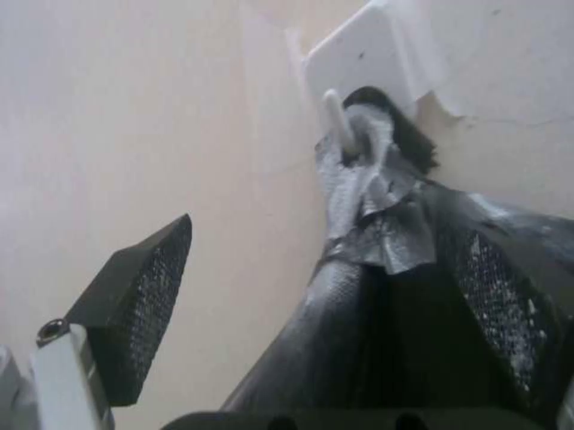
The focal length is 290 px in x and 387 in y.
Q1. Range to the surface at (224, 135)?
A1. 215 millimeters

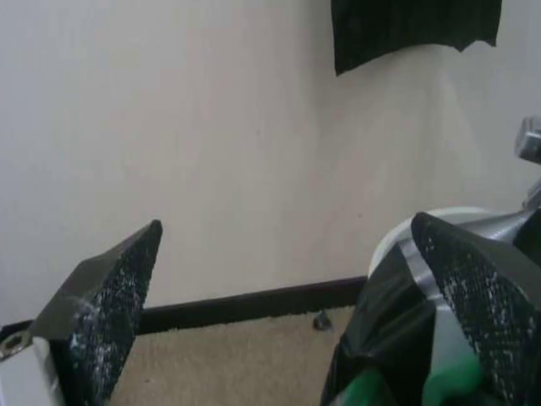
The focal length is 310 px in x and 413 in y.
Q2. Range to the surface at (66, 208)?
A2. 628 millimeters

